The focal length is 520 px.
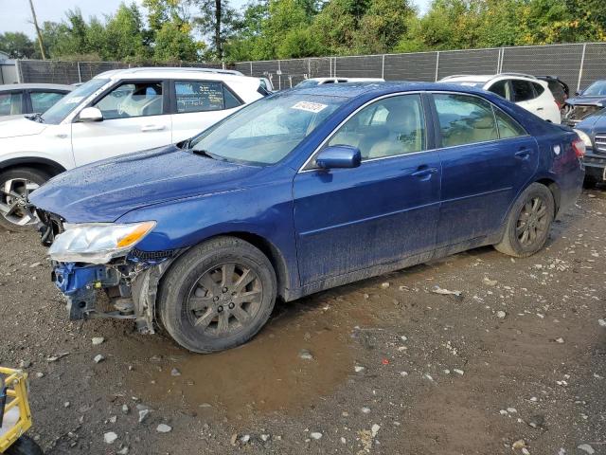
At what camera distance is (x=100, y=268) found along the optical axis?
118 inches

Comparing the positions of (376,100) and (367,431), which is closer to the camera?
(367,431)

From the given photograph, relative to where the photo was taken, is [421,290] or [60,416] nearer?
[60,416]

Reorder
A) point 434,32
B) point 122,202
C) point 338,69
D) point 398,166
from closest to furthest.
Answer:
point 122,202
point 398,166
point 338,69
point 434,32

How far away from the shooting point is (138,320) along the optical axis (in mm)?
3141

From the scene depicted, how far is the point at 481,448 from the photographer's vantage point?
8.49 feet

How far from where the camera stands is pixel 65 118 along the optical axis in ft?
19.9

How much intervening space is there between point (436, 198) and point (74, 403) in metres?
2.94

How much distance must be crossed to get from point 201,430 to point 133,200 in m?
1.39

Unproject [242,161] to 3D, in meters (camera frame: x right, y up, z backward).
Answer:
(-0.44, 0.48, -3.73)

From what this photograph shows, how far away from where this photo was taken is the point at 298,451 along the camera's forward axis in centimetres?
256

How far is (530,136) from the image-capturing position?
16.1 ft

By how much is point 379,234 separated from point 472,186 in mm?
1067

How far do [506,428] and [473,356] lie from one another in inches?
28.7

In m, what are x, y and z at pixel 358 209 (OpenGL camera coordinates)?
(0.40, 0.13, -3.74)

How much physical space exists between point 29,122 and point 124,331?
3767mm

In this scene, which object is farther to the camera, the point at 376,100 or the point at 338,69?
the point at 338,69

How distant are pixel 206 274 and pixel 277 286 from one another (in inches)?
23.6

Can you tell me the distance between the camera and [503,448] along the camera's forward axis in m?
2.59

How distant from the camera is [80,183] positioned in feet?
11.7

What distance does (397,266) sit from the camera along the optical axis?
13.7ft

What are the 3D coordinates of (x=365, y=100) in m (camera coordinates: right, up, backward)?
(0.48, 0.97, -3.93)

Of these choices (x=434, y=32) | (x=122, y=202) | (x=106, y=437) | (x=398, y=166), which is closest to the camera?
(x=106, y=437)
